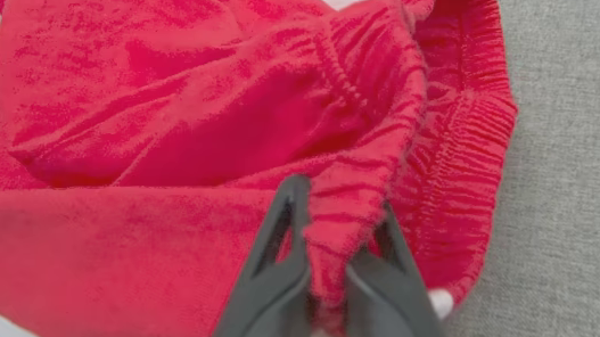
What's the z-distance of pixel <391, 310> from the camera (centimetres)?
7.2
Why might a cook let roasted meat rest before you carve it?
Resting helps the meat keep its juices when it's cut.
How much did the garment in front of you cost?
I can't tell its price.
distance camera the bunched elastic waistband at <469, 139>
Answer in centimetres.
18.2
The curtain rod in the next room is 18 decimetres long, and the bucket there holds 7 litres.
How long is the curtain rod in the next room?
18 decimetres.
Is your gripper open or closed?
It's partly open, with fabric between its fingers.
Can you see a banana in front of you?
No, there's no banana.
